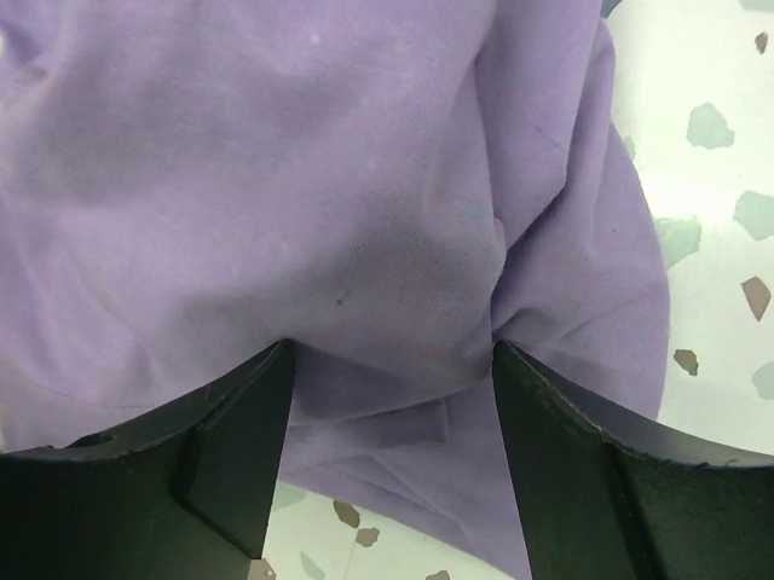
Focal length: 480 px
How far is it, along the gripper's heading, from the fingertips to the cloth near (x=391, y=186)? around 0.4 inches
